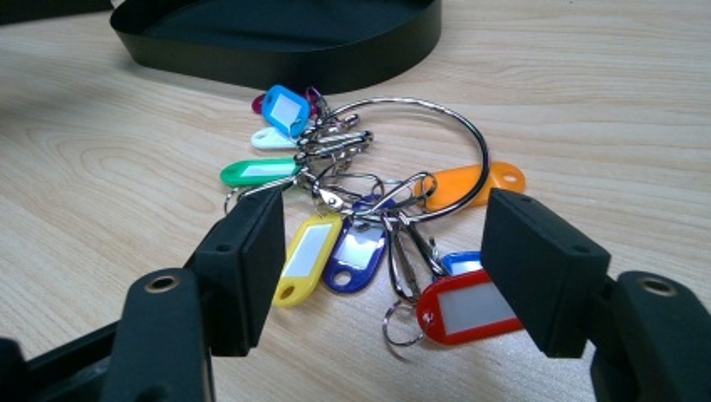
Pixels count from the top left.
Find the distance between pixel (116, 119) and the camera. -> Around 25.4 cm
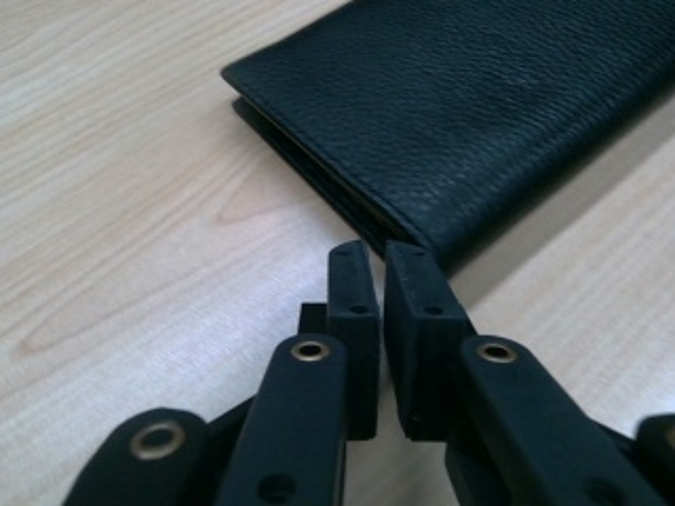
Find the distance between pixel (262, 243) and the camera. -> Around 12.7 cm
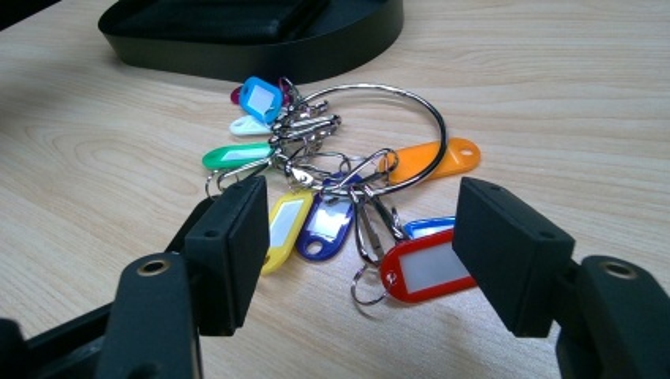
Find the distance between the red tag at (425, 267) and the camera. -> Around 12.1 cm
